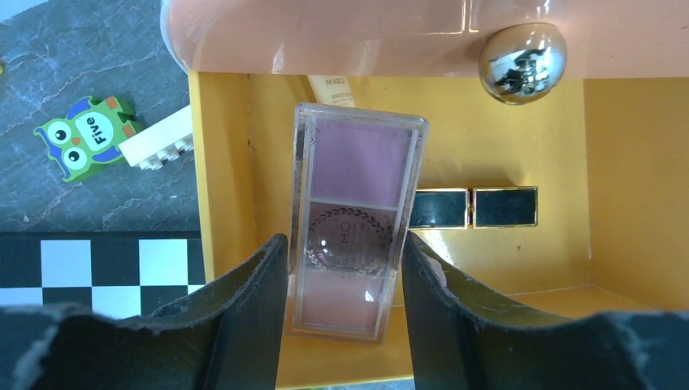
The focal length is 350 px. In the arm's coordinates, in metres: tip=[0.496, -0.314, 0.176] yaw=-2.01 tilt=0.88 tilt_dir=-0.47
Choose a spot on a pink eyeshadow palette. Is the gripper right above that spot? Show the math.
Pink eyeshadow palette: at (357, 145)
Spot straight below the gripper: (345, 239)
Offset right in the image ≈ 0.004 m
Offset up in the image ≈ 0.036 m
Image right, in the arm's axes = (cos(yaw), sin(yaw)) = (cos(-2.01), sin(-2.01)) = (-0.425, -0.905)
Image up, in the arm's axes = (-sin(yaw), cos(yaw)) = (0.905, -0.425)
Move = offset right · image right + offset up · image up = 0.004 · (-0.425, -0.905) + 0.036 · (0.905, -0.425) = (0.031, -0.019) m
Goal = tip + move = (0.496, -0.314) + (0.031, -0.019) = (0.527, -0.333) m
Length of the move = √(0.031² + (-0.019)²) = 0.036 m
Lined up (within 0.02 m)? 0.036 ≥ 0.02, so no
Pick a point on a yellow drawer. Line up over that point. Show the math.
Yellow drawer: at (582, 260)
Spot straight below the gripper: (345, 239)
Offset right in the image ≈ 0.150 m
Offset up in the image ≈ -0.022 m
Image right, in the arm's axes = (cos(yaw), sin(yaw)) = (cos(-2.01), sin(-2.01)) = (-0.425, -0.905)
Image up, in the arm's axes = (-sin(yaw), cos(yaw)) = (0.905, -0.425)
Move = offset right · image right + offset up · image up = 0.150 · (-0.425, -0.905) + (-0.022) · (0.905, -0.425) = (-0.084, -0.126) m
Goal = tip + move = (0.496, -0.314) + (-0.084, -0.126) = (0.412, -0.440) m
Length of the move = √((-0.084)² + (-0.126)²) = 0.151 m
Lined up before moving (within 0.02 m)? 0.151 ≥ 0.02, so no
